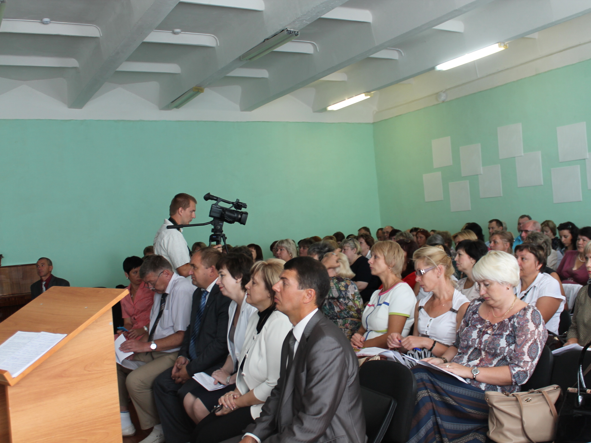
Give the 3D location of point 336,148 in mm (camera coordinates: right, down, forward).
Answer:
(773, -1387, 9659)

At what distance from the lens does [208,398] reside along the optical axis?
2.95 metres

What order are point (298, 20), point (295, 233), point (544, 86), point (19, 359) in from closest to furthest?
point (19, 359) → point (298, 20) → point (544, 86) → point (295, 233)

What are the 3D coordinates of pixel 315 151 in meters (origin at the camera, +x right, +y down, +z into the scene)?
(0.37, -1.30, 9.44)

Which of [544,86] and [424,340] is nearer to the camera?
[424,340]

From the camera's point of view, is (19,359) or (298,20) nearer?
(19,359)

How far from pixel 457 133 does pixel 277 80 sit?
308 centimetres

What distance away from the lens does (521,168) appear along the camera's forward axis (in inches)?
291

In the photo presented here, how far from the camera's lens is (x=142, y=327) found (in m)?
4.20

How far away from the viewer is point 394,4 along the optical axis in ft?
18.1

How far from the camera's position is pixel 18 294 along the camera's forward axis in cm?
684

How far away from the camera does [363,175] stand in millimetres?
9945

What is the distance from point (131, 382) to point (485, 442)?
2.22 metres

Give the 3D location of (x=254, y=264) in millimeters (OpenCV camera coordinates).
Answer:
(-232, 244, 2897)

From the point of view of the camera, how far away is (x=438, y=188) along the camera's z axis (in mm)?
8697

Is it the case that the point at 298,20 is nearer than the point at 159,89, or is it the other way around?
the point at 298,20

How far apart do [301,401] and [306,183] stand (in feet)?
24.6

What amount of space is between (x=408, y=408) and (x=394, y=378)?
135 millimetres

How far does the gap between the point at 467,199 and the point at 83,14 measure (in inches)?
238

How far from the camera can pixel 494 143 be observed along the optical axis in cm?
774

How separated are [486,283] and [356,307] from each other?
146 centimetres

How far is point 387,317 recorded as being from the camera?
131 inches

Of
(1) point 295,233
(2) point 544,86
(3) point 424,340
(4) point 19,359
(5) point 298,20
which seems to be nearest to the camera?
(4) point 19,359
